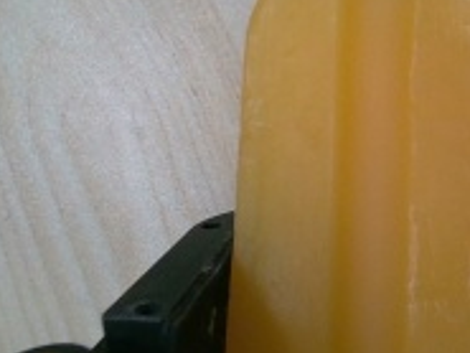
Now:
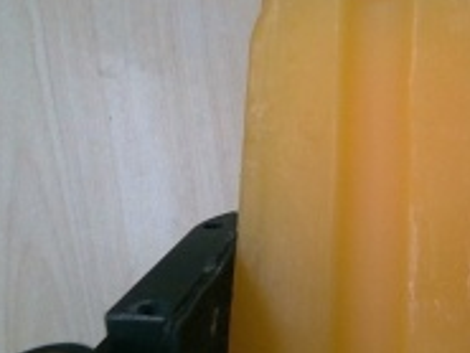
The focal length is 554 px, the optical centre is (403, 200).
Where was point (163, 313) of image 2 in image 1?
on the gripper
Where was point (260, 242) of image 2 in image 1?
moved
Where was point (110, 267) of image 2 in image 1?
out of view
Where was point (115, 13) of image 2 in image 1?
out of view
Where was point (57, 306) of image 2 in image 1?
out of view
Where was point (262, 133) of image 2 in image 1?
moved
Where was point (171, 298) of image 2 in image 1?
on the gripper
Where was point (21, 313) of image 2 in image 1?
out of view
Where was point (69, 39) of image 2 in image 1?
out of view
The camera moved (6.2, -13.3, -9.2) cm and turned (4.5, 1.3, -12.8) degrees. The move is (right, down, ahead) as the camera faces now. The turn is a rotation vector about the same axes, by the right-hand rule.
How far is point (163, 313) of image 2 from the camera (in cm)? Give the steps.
Match in image 1: it moves with the camera, so can't triangulate
Depth by eye ≈ 6.3 cm
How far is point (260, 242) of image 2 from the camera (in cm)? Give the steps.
Match in image 1: it moved, so can't triangulate
Depth by eye ≈ 8.0 cm
